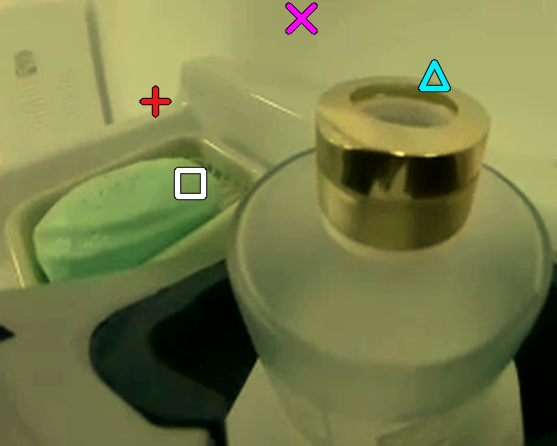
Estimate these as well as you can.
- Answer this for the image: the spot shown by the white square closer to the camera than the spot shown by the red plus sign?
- yes
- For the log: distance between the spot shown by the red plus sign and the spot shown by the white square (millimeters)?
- 382 mm
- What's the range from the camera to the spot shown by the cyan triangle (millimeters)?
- 119 mm
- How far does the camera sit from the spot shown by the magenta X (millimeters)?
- 168 mm
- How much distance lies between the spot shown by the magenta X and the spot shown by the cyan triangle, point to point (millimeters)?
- 94 mm
